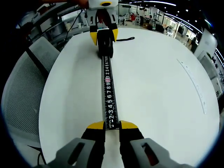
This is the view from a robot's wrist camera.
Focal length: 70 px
Comparing the case seen at (105, 43) and the blade seen at (108, 92), the smaller distance from the camera belongs to the blade.
From the lens, the spot at (60, 109) is about 0.140 m away.
Of the spot at (102, 83) and the spot at (148, 50), nearest the camera position is the spot at (102, 83).
Seen from the camera, of the spot at (84, 108) and the spot at (85, 73) the further one is the spot at (85, 73).
The spot at (160, 126) is at a depth of 0.117 m.
The distance between the lens and the spot at (160, 120) is 0.125 m.
distance from the case seen at (105, 43) to the blade seen at (108, 92) is roughly 0.139 m
